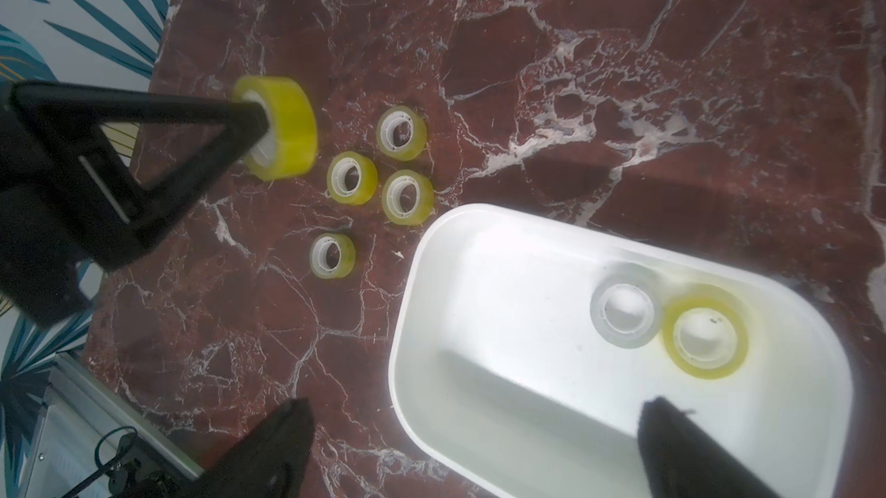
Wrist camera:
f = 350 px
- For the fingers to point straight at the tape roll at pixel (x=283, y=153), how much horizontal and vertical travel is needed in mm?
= 95 left, 38 up
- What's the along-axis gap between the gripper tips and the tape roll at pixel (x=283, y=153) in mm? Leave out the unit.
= 104
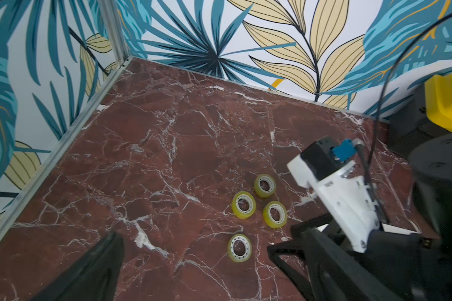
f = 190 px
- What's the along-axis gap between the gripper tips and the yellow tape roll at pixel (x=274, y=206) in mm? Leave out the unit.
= 228
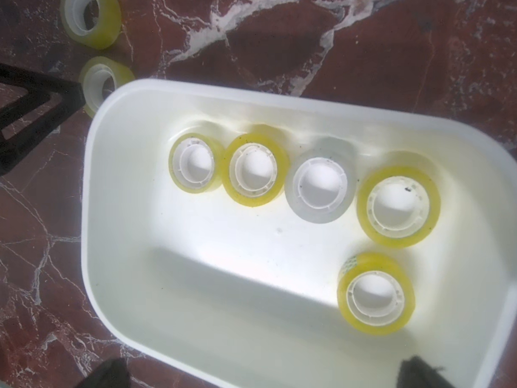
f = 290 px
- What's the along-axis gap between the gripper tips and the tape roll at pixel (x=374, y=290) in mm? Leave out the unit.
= 98
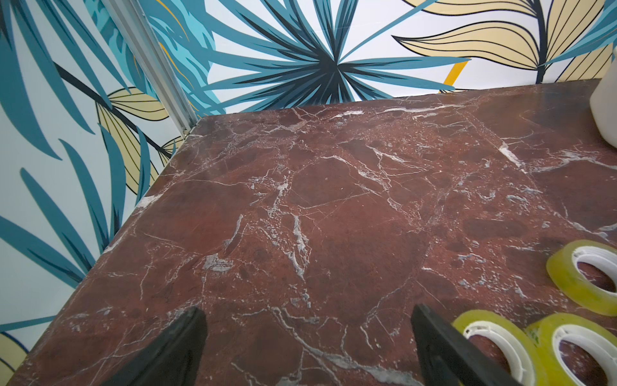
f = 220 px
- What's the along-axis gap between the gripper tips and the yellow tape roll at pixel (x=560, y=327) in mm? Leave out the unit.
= 22
